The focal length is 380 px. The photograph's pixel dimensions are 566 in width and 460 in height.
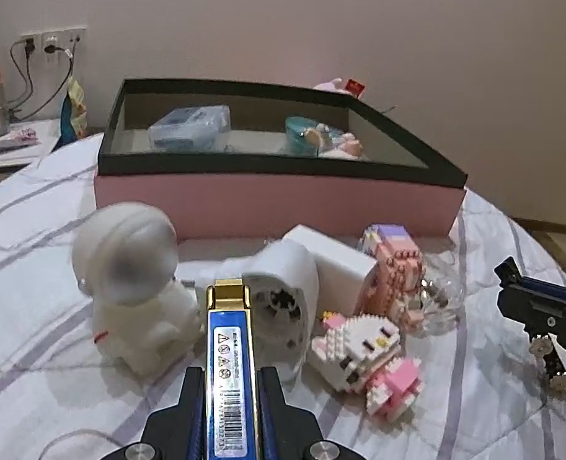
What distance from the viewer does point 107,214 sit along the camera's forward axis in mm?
140

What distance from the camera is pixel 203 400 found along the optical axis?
9.6cm

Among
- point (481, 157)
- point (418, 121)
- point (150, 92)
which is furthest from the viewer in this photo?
point (481, 157)

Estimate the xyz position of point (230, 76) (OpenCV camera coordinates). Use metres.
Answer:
(-0.178, -0.576, 1.338)

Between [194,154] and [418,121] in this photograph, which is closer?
[194,154]

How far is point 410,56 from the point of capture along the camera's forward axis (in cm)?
148.7

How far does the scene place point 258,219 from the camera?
25.5 centimetres

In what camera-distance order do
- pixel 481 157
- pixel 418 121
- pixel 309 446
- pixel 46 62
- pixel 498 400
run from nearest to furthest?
pixel 309 446, pixel 498 400, pixel 46 62, pixel 418 121, pixel 481 157

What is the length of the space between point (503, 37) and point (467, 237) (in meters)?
1.843

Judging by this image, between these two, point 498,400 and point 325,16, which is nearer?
point 498,400

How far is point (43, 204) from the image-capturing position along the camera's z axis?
247 millimetres

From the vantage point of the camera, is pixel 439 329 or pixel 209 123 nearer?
pixel 439 329

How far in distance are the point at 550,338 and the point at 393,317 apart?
10.7 centimetres

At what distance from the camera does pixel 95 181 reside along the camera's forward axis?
0.206m

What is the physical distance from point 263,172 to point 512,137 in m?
2.203

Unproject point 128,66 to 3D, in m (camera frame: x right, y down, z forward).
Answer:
(-0.522, -0.603, 1.197)

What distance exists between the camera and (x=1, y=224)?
21.7 centimetres

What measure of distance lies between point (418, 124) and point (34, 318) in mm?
1796

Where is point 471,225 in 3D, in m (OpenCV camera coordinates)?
(0.188, -0.009, 0.348)

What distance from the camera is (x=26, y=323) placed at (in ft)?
0.508

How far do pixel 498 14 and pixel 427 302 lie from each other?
6.384 feet

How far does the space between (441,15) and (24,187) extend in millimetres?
1740

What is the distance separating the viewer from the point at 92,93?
1.203 metres
